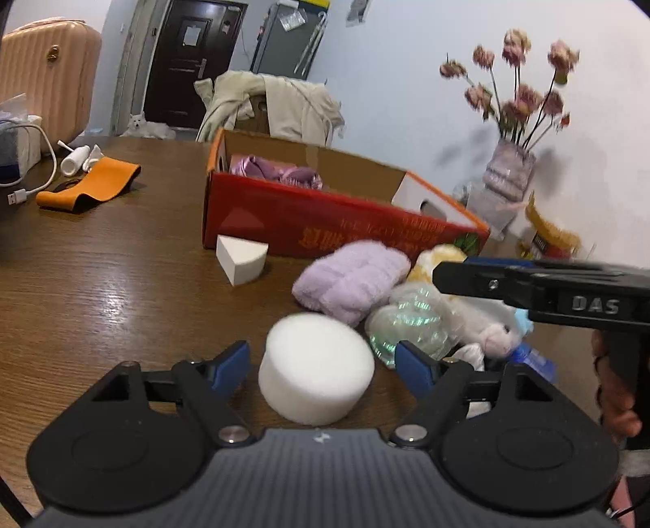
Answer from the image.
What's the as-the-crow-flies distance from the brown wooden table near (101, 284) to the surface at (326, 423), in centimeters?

Best guess: 18.0cm.

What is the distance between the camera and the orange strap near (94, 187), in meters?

Roughly 0.267m.

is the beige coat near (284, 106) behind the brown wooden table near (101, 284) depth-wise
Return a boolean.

true

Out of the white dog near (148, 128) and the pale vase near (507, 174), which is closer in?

The pale vase sits closer.

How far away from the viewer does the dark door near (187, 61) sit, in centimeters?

326.0cm or so.

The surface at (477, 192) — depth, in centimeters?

Maybe 62.0cm.

